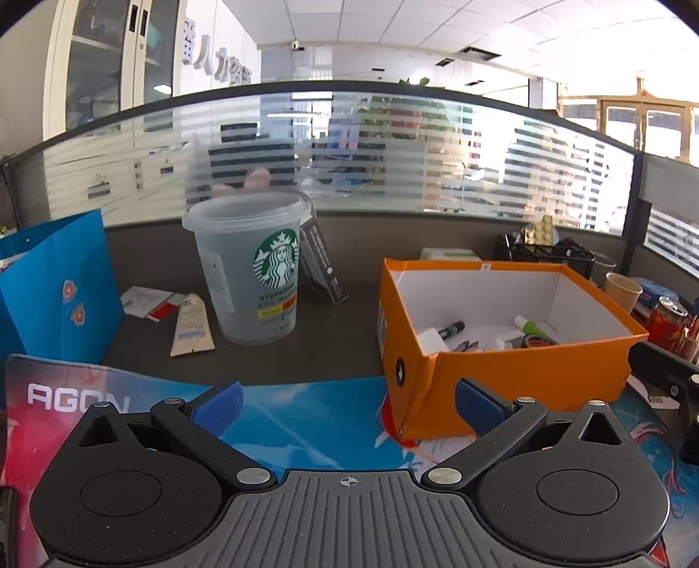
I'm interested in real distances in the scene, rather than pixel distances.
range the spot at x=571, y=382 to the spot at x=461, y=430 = 0.12 metres.
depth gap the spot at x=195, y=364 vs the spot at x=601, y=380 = 0.11 metres.
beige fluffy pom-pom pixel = Not in view.
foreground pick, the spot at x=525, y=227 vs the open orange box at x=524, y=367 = The open orange box at x=524, y=367.
